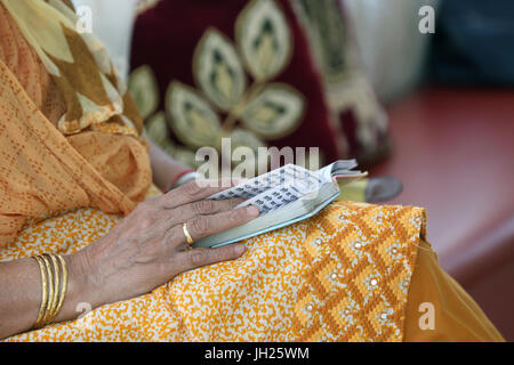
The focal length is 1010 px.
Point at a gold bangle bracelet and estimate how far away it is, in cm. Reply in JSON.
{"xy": [51, 288], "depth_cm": 86.1}
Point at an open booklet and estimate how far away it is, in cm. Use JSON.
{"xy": [283, 199], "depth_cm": 87.0}
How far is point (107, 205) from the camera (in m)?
0.948
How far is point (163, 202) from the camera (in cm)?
90.0
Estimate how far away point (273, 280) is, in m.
0.842
